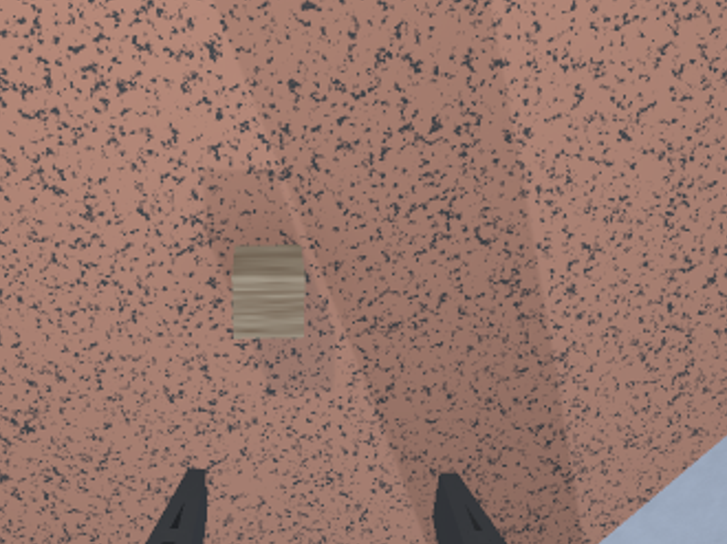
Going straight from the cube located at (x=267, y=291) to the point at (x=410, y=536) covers 176 millimeters.
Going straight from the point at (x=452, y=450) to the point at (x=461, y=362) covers 51 millimeters.
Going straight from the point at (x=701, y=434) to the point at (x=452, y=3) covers 244 millimeters.
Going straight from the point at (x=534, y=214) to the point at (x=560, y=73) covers 56 millimeters.
